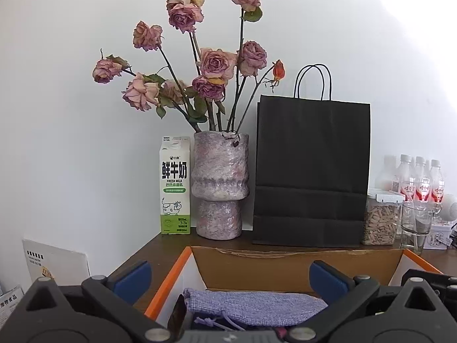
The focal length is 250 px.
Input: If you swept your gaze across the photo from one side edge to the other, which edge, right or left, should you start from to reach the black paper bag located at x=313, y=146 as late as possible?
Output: Left
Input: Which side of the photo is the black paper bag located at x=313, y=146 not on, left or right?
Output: Left
